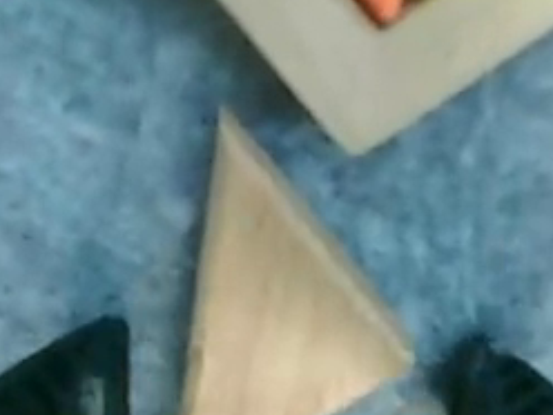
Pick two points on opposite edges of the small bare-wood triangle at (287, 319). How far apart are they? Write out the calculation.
True size: about 2.3 cm
Opposite edges: (191, 308), (402, 333)
Size in pixels = sqrt((402 - 191)^2 + (333 - 308)^2) = 212 px
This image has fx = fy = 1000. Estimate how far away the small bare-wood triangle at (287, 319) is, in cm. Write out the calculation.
Distance from the camera = focal length * true size / size in pixels = 1000 * 2.3 / 212 = 10.8 cm
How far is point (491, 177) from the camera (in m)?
0.11
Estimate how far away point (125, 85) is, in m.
0.10
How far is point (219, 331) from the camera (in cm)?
10.9
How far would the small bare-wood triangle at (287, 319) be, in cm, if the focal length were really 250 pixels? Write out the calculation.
Distance from the camera = focal length * true size / size in pixels = 250 * 2.3 / 212 = 2.7 cm
